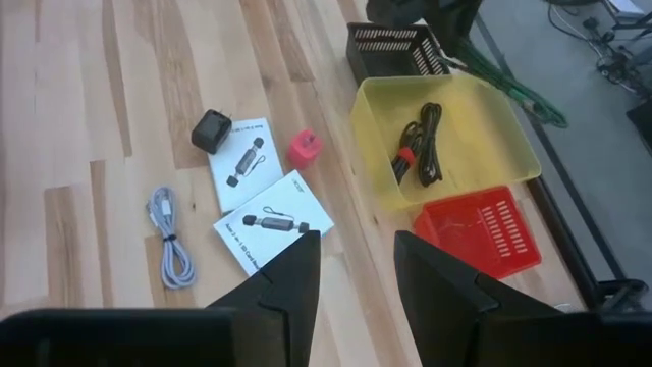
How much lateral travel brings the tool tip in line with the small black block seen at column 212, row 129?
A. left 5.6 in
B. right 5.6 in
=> A
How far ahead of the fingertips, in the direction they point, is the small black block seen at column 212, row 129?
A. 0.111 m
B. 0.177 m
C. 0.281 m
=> C
